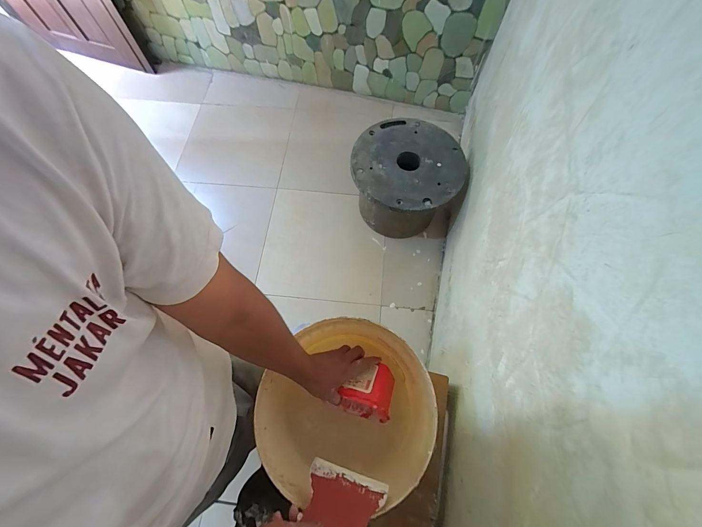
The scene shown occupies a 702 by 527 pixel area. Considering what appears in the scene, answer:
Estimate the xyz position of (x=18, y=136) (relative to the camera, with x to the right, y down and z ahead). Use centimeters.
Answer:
(-15.5, -5.9, 14.1)

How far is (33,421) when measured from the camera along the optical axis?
0.16 metres

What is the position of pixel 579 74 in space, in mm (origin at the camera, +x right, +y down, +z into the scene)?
(458, -379, 606)

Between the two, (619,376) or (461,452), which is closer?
(619,376)

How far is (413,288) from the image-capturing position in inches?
56.75

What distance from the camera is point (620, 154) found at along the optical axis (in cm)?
44.4

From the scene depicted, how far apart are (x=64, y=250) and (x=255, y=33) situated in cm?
204.9

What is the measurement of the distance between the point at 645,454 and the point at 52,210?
20.48 inches

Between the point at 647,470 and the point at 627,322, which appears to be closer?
the point at 647,470

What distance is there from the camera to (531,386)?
521 mm

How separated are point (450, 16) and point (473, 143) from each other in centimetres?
69.5

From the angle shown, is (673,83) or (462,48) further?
(462,48)

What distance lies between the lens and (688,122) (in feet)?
1.12

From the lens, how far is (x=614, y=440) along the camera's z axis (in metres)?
0.34

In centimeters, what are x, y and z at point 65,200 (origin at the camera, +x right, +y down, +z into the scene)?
(-15.3, -3.4, 16.2)

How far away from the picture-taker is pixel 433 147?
1369 mm

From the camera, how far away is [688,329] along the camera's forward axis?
0.29 meters

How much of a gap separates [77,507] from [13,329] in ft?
0.49

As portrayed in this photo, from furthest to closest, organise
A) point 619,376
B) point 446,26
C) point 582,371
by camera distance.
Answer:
point 446,26
point 582,371
point 619,376

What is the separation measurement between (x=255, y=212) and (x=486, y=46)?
58.81 inches

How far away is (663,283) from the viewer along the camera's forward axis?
326mm

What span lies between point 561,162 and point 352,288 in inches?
39.28

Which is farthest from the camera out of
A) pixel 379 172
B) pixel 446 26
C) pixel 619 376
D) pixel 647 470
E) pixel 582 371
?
pixel 446 26
